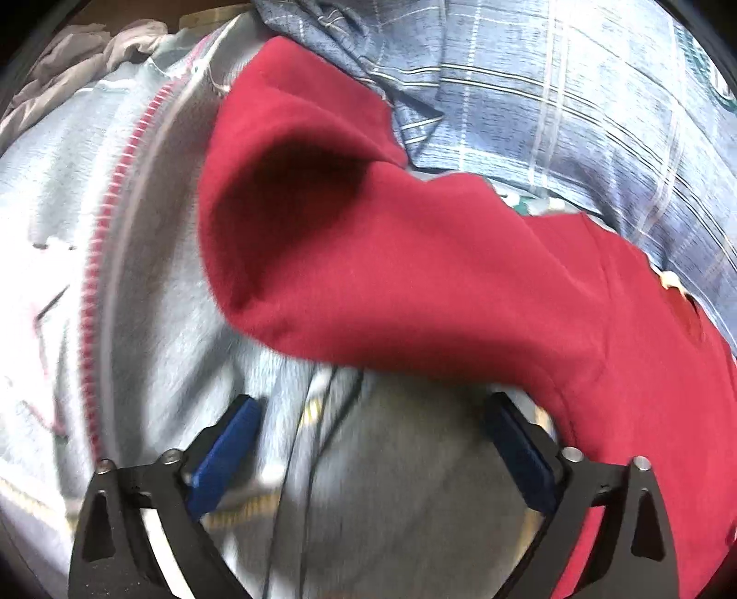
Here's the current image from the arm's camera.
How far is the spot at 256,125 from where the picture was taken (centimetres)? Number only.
6.5
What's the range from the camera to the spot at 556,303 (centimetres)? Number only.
11.2
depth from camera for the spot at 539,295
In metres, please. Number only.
0.111
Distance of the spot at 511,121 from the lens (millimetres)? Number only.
192
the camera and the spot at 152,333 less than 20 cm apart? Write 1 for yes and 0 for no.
1
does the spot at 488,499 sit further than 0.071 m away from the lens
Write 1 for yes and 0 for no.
1
